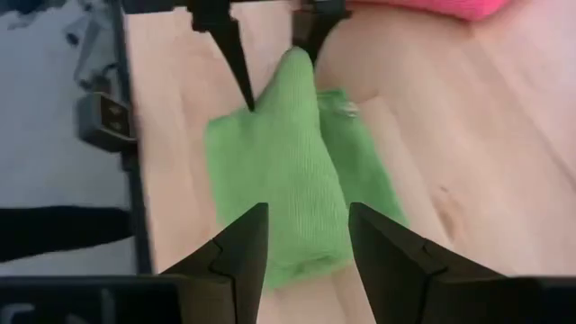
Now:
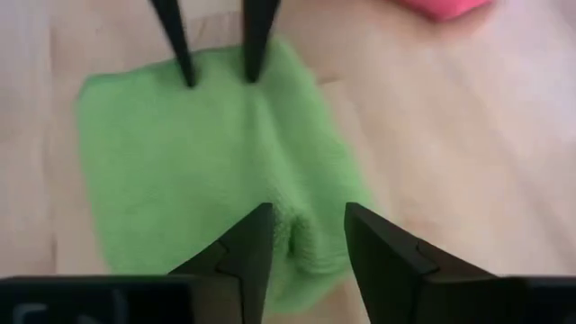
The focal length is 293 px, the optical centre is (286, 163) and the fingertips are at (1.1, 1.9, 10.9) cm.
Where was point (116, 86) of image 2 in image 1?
[224, 125]
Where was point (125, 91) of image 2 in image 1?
[229, 128]
